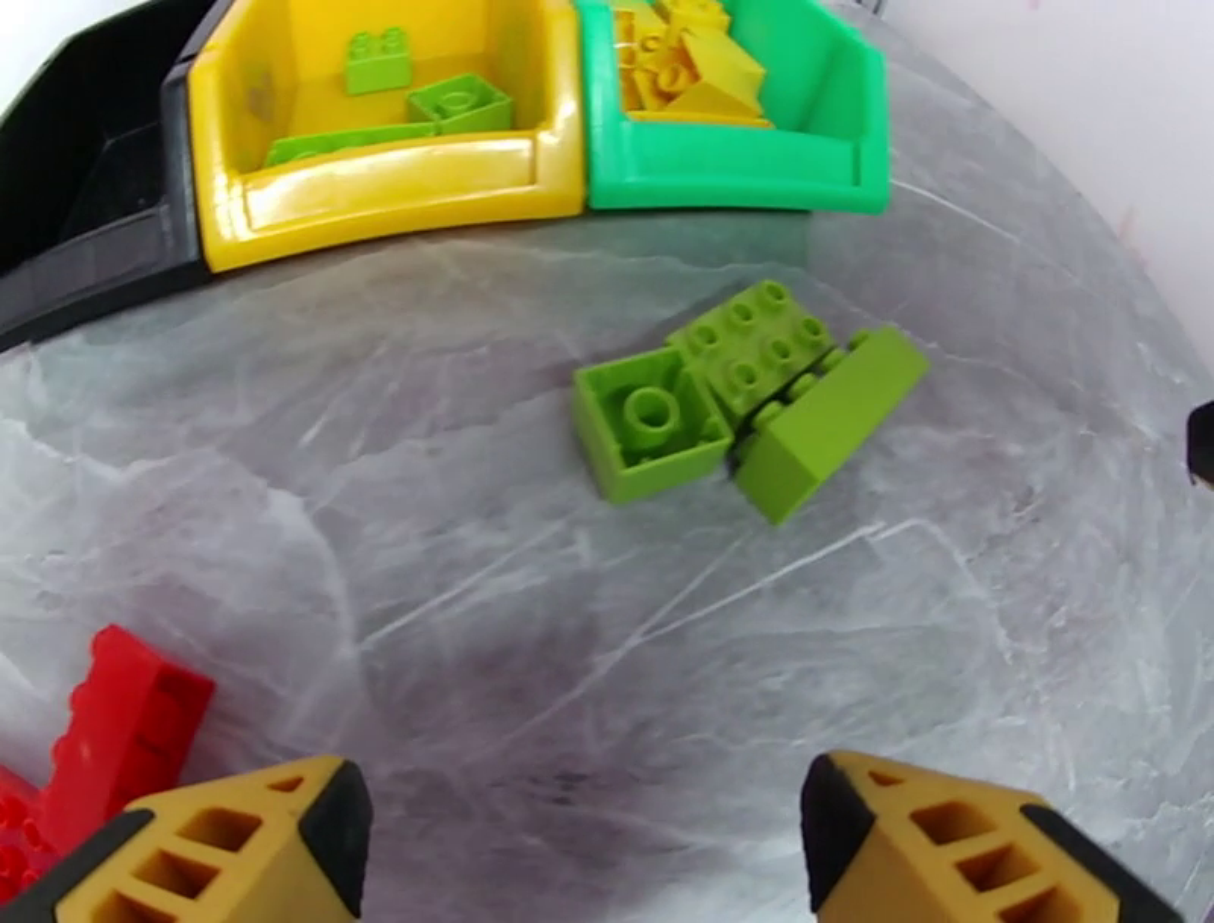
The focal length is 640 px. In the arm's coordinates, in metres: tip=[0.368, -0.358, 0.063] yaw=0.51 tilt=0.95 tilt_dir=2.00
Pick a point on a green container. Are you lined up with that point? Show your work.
Green container: at (729, 175)
Spot straight below the gripper: (570, 784)
Gap right in the picture ≈ 0.046 m
Gap up in the picture ≈ 0.177 m
Picture right, in the arm's axes = (cos(yaw), sin(yaw)) = (cos(0.51), sin(0.51)) = (0.873, 0.488)
Picture up, in the arm's axes = (-sin(yaw), cos(yaw)) = (-0.488, 0.873)
Move = gap right · picture right + gap up · picture up = 0.046 · (0.873, 0.488) + 0.177 · (-0.488, 0.873) = (-0.046, 0.177) m
Goal = tip + move = (0.368, -0.358) + (-0.046, 0.177) = (0.322, -0.181) m
Distance to move = √((-0.046)² + 0.177²) = 0.183 m
Lined up (within 0.02 m)? 0.183 ≥ 0.02, so no
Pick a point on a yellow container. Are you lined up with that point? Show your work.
Yellow container: at (395, 182)
Spot straight below the gripper: (570, 784)
Gap right in the picture ≈ -0.058 m
Gap up in the picture ≈ 0.156 m
Picture right, in the arm's axes = (cos(yaw), sin(yaw)) = (cos(0.51), sin(0.51)) = (0.873, 0.488)
Picture up, in the arm's axes = (-sin(yaw), cos(yaw)) = (-0.488, 0.873)
Move = gap right · picture right + gap up · picture up = -0.058 · (0.873, 0.488) + 0.156 · (-0.488, 0.873) = (-0.127, 0.108) m
Goal = tip + move = (0.368, -0.358) + (-0.127, 0.108) = (0.241, -0.250) m
Distance to move = √((-0.127)² + 0.108²) = 0.167 m
Lined up (within 0.02 m)? 0.167 ≥ 0.02, so no
